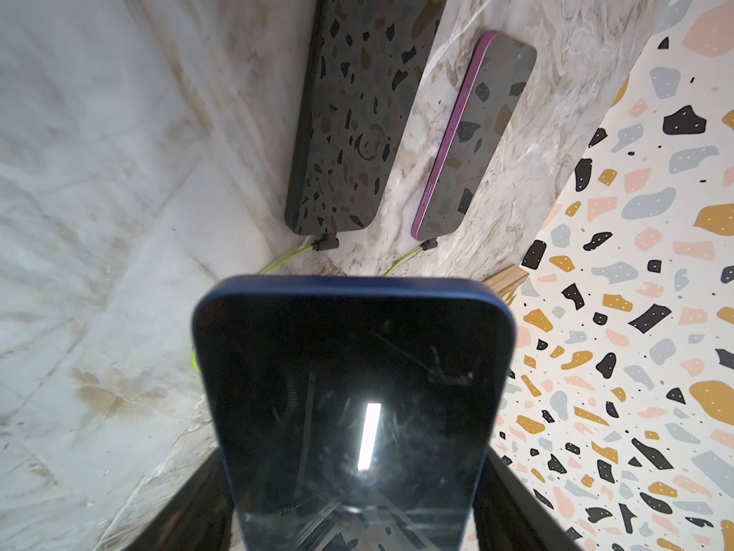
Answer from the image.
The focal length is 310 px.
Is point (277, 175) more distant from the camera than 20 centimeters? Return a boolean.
False
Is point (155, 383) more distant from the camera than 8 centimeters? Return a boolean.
True
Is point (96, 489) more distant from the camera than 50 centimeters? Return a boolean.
False
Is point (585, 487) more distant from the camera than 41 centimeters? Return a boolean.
True
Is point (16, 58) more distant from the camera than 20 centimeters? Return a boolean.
False
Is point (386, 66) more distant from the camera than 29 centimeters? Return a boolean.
False
